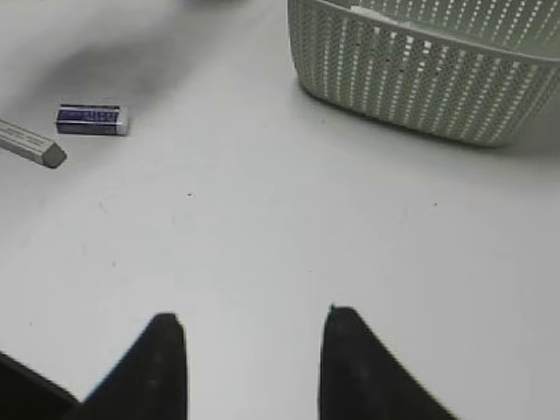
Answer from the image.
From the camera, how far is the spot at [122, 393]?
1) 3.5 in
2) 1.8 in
1
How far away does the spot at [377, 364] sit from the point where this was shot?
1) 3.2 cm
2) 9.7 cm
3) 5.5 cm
2
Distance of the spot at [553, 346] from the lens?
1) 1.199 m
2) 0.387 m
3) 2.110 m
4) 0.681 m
2
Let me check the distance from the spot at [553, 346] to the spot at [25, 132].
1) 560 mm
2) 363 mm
2
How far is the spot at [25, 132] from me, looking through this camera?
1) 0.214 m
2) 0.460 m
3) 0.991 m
2
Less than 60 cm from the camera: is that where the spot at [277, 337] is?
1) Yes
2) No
1
